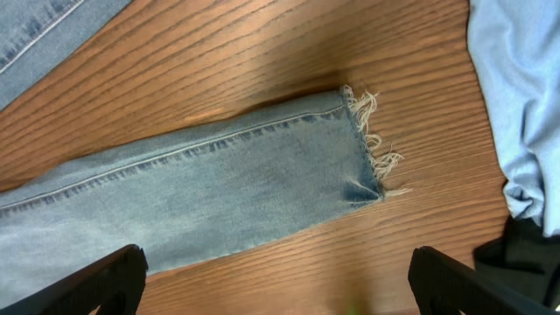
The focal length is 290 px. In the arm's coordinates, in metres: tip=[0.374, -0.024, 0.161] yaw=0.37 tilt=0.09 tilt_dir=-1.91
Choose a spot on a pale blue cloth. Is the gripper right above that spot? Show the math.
Pale blue cloth: pixel (514, 25)
Where the gripper would land: (290, 103)
Gap right in the image ≈ 0.156 m
Gap up in the image ≈ 0.063 m
Image right, in the arm's axes = (cos(yaw), sin(yaw)) = (cos(0.37), sin(0.37)) = (0.932, 0.362)
Image up, in the arm's axes = (-sin(yaw), cos(yaw)) = (-0.362, 0.932)
Move = gap right * image right + gap up * image up = 0.156 * (0.932, 0.362) + 0.063 * (-0.362, 0.932) = (0.123, 0.115) m
Target = tip + move = (0.374, -0.024) + (0.123, 0.115) = (0.497, 0.091) m
Distance to move = sqrt(0.123^2 + 0.115^2) = 0.168 m
Lined up (within 0.02 m)? 0.168 >= 0.02, so no
